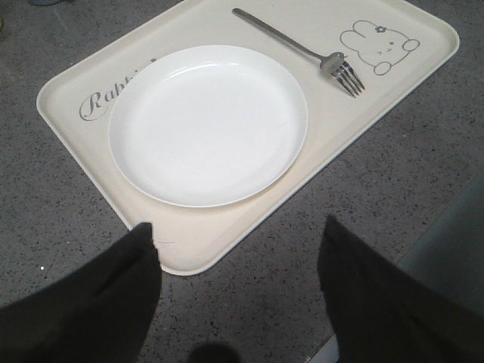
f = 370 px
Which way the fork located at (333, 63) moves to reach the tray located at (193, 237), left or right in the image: left.
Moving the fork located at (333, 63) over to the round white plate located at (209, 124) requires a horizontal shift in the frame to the left.
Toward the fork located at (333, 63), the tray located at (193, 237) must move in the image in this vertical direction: up.
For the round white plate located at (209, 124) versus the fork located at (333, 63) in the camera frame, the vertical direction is down.
